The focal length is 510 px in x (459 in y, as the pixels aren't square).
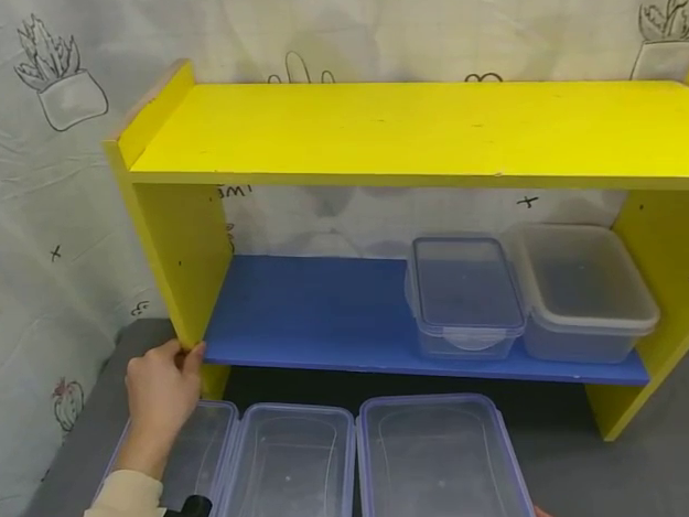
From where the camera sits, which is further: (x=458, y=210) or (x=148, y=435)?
(x=458, y=210)

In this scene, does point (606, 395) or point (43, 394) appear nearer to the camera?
point (43, 394)

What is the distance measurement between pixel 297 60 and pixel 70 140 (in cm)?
27.7

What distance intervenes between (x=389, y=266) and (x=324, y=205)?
0.134 meters

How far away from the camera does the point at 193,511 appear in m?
0.470

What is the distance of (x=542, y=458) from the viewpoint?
625 millimetres

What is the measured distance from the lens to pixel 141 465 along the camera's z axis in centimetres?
44.9

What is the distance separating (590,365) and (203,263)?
17.53 inches

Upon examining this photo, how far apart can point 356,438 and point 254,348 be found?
6.27 inches

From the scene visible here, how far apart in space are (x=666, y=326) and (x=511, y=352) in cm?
15.0

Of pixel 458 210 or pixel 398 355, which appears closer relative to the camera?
pixel 398 355

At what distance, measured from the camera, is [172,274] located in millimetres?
503

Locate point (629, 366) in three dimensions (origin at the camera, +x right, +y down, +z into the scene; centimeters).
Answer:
(30.1, 12.7, 55.9)

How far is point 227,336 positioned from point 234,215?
18.7cm

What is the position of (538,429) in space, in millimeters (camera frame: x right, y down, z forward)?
(245, 242, 662)

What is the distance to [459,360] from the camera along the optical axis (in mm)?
573

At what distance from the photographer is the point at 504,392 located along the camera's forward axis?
28.01 inches

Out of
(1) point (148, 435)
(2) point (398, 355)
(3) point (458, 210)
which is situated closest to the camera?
(1) point (148, 435)

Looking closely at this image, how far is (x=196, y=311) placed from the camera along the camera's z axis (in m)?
0.581

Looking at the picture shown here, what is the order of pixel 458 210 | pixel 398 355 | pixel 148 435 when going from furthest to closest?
pixel 458 210 → pixel 398 355 → pixel 148 435

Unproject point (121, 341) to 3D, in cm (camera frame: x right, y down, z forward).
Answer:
(-35.2, 14.5, 78.5)

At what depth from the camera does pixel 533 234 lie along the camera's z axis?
2.010 feet

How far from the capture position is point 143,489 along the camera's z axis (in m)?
0.437
